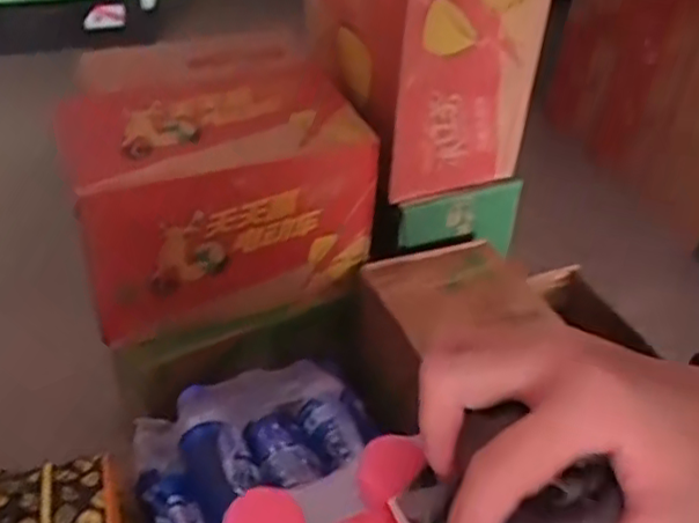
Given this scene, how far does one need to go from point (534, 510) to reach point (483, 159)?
0.747 meters

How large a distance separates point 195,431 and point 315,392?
136 mm

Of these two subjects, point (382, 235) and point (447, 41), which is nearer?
point (447, 41)

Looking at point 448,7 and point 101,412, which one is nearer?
point 448,7

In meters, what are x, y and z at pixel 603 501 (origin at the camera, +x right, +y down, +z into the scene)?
(0.087, 0.083, 0.250)

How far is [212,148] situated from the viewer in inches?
31.58

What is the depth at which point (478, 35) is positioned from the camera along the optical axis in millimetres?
789

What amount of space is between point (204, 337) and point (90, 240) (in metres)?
0.199

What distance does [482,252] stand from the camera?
38.11 inches

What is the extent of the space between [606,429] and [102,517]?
21.55 inches

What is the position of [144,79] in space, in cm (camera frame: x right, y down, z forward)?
(-28.7, -25.5, 101.6)

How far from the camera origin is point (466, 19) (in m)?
0.776

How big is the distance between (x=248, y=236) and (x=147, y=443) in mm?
248

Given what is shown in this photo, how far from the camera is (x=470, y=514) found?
0.252 meters

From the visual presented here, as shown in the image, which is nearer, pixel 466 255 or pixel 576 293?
pixel 466 255

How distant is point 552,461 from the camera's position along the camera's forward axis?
0.245 metres

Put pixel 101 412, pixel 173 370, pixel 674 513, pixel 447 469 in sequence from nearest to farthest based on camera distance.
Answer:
pixel 674 513 → pixel 447 469 → pixel 173 370 → pixel 101 412

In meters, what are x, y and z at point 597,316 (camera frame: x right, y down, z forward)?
(0.377, 0.084, 1.105)

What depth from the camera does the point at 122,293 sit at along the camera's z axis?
31.11 inches

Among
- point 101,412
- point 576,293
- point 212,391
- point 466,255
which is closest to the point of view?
point 212,391

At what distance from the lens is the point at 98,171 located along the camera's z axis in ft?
2.792

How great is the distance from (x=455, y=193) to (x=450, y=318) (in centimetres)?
21.0

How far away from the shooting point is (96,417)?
1.890 m
